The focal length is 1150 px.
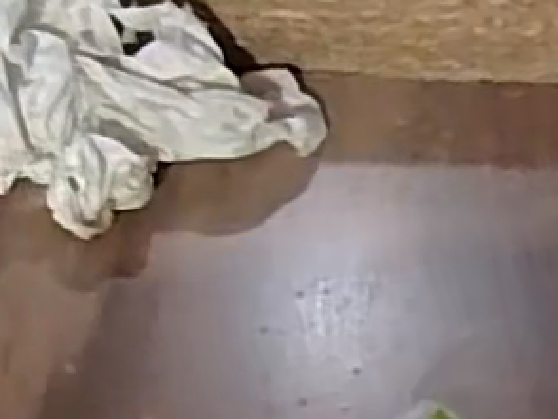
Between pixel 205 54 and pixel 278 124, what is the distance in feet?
0.164

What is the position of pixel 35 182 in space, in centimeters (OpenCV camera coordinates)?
(-12.0, -1.3, 57.0)

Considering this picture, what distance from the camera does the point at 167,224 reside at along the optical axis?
562mm

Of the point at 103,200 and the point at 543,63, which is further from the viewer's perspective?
the point at 543,63

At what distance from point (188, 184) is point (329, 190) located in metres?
0.070

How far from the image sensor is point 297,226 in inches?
21.53

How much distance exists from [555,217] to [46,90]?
0.823 feet

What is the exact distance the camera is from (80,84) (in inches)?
21.55

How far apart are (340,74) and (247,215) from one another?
0.112m

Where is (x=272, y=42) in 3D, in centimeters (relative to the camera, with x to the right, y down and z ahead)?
(-0.4, -9.0, 62.1)

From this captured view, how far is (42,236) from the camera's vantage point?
553 millimetres

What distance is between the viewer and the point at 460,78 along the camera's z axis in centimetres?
63.1

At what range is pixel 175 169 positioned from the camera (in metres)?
0.570

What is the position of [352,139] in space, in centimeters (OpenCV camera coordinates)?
(4.2, -4.0, 66.0)

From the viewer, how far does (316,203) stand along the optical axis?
0.559 metres

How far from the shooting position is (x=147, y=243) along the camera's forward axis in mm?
555

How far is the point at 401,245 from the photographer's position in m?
0.542

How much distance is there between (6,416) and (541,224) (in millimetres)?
263

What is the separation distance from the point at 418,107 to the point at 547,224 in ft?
0.412

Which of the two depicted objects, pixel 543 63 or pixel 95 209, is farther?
pixel 543 63
